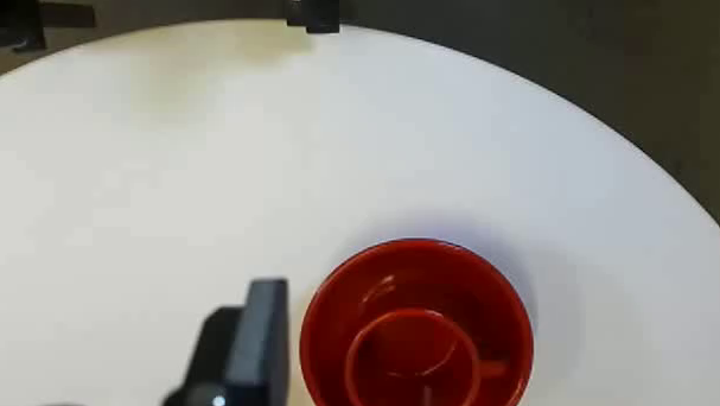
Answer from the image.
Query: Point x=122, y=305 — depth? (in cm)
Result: 66.9
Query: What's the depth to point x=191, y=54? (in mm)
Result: 627
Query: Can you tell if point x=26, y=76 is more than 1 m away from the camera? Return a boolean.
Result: False
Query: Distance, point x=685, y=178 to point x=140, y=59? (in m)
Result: 1.019
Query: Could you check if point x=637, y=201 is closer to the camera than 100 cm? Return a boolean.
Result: True
